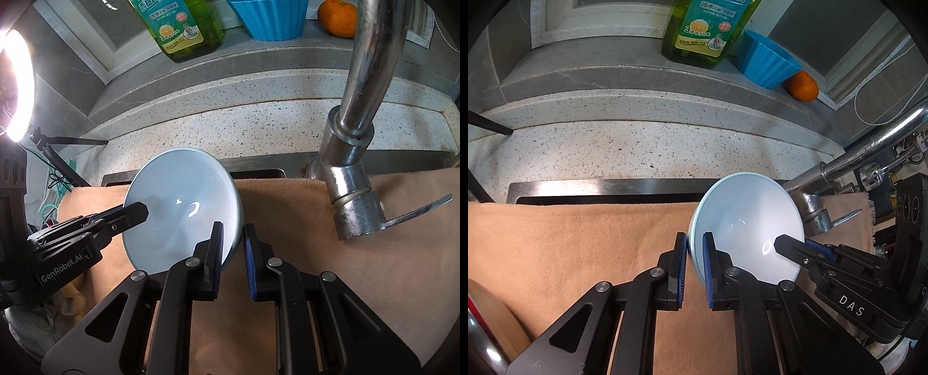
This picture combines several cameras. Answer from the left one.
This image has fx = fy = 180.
* **the surface at <314, 145> distance to camera:** 20.2 cm.
* **the faucet seen at <354, 185> distance to camera:** 10.7 cm.
* **the surface at <100, 85> distance to camera:** 30.4 cm.
* **the surface at <108, 199> distance to camera:** 23.1 cm.
* **the surface at <267, 120> distance to camera:** 23.4 cm.
* **the surface at <269, 225> distance to camera:** 15.1 cm.
